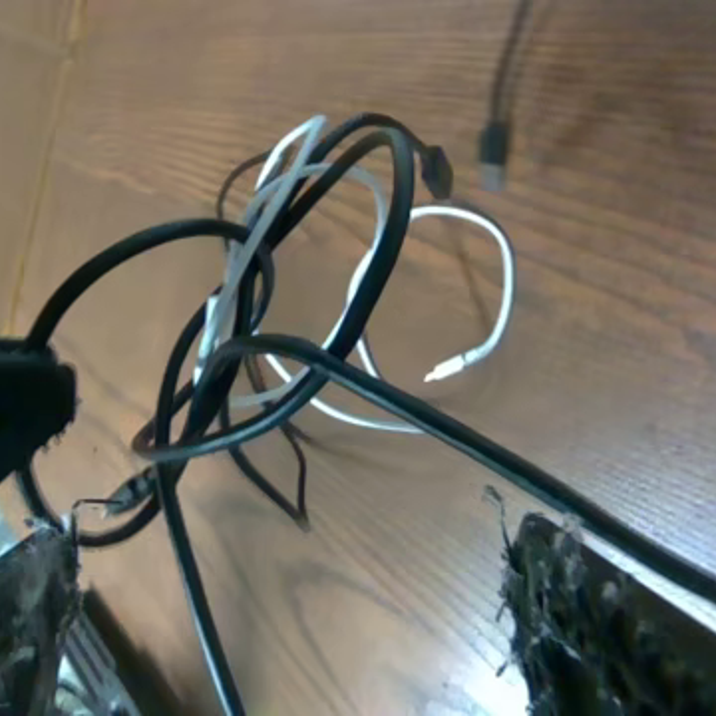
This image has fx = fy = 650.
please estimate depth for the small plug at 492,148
Around 13.6 inches

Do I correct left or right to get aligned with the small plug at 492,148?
Right

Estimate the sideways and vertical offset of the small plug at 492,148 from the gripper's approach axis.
4.6 inches to the right, 1.1 inches up

